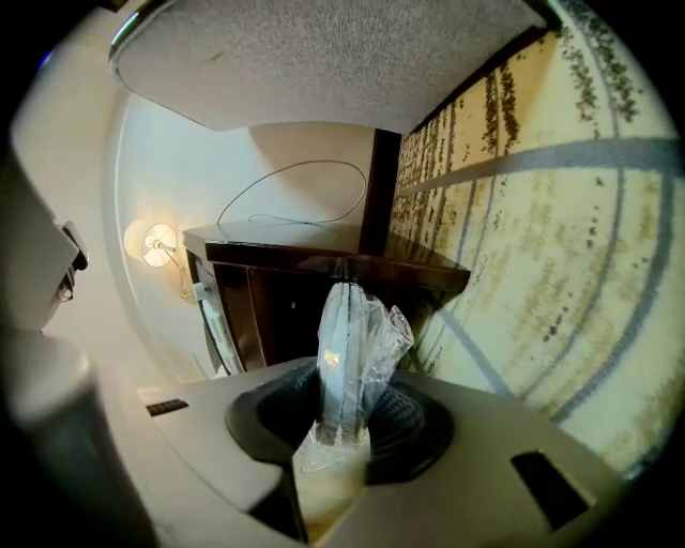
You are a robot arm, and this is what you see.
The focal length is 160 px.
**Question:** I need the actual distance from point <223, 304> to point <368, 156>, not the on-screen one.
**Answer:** 708 millimeters

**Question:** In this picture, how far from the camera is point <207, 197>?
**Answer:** 634 millimeters

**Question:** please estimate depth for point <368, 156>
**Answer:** 571 millimeters

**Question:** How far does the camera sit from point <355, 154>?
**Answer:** 570 millimeters

